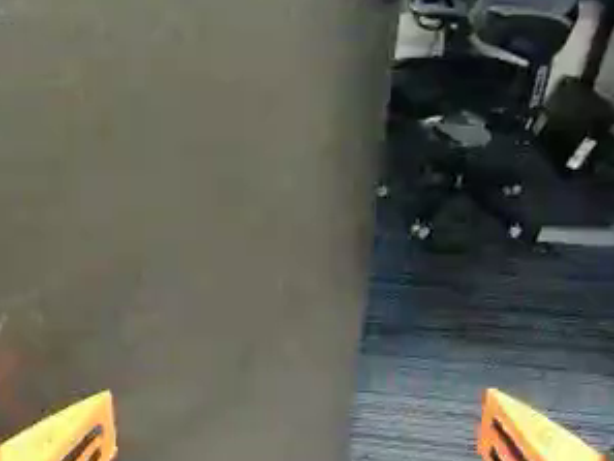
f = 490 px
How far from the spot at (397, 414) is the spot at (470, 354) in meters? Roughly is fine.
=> ~0.3 m
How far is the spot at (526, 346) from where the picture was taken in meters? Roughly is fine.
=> ~1.4 m
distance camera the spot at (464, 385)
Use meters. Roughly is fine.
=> ~1.3 m
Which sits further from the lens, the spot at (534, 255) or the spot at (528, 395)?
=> The spot at (534, 255)
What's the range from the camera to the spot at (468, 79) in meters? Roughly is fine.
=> ~1.8 m
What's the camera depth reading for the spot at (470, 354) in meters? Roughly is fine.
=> ~1.4 m
